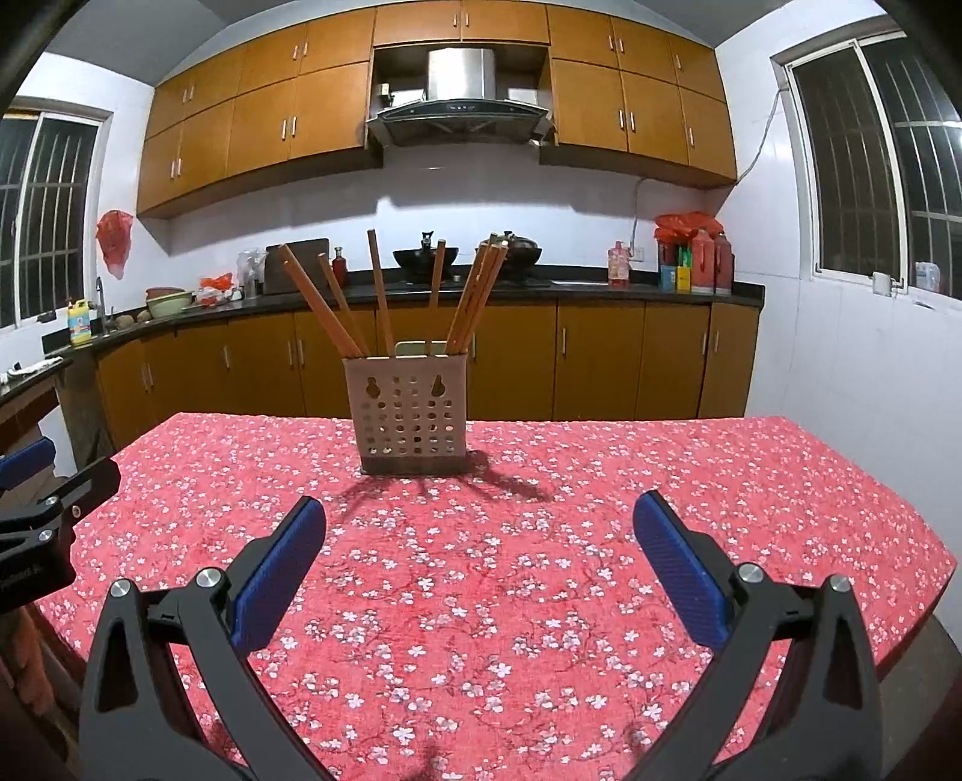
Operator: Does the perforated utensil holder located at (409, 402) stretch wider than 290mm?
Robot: Nope
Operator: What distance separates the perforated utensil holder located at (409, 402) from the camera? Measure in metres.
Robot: It's about 0.397m away.
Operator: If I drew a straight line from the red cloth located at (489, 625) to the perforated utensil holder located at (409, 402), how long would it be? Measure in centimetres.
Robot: Close to 24.4cm.
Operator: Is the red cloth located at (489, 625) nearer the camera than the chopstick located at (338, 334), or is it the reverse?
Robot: Looks like the red cloth.
